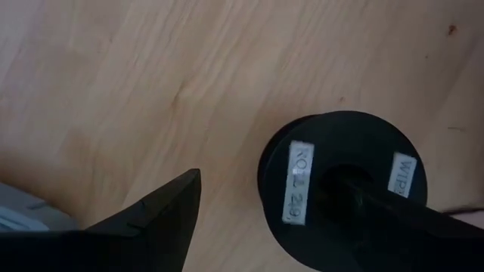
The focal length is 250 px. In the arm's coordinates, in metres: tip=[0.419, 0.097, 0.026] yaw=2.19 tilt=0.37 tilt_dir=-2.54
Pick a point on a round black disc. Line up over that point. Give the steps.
Round black disc: at (341, 188)
Going straight down, the gripper lands at: (266, 181)
Offset right in the picture ≈ 0.027 m
Offset up in the picture ≈ -0.001 m
Picture right, in the arm's axes = (cos(yaw), sin(yaw)) = (cos(2.19), sin(2.19)) = (-0.580, 0.814)
Picture up, in the arm's axes = (-sin(yaw), cos(yaw)) = (-0.814, -0.580)
Move = offset right × picture right + offset up × picture up = 0.027 × (-0.580, 0.814) + (-0.001) × (-0.814, -0.580) = (-0.015, 0.023) m
Goal = tip + move = (0.419, 0.097) + (-0.015, 0.023) = (0.404, 0.120) m
Length of the move = √((-0.015)² + 0.023²) = 0.027 m
Lined up already (within 0.02 m)? 0.027 ≥ 0.02, so no
